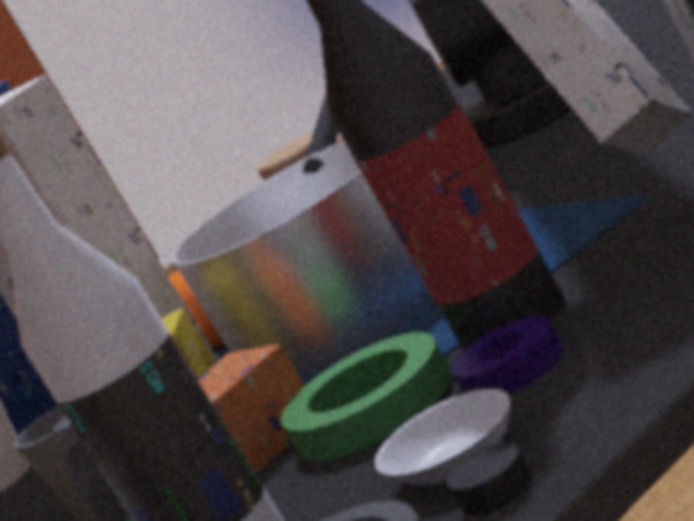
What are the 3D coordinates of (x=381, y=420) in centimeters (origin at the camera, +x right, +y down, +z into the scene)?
(2.2, 10.2, 100.3)

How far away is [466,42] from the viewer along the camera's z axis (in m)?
1.53

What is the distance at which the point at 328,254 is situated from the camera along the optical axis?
1178mm

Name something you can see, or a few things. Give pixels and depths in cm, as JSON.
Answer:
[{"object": "bottle", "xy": [420, 153], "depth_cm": 101.1}, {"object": "cap", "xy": [489, 480], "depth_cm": 83.2}, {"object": "box", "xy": [568, 35], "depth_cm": 102.9}]

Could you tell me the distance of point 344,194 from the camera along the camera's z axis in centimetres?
117.9

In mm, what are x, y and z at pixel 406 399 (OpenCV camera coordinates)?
(37, 89, 1007)

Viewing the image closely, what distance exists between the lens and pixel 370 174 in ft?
3.38

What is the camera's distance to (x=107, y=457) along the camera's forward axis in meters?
0.88

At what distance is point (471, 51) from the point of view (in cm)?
153.5

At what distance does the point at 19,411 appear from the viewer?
59.01 inches

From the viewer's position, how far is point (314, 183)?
1358 mm
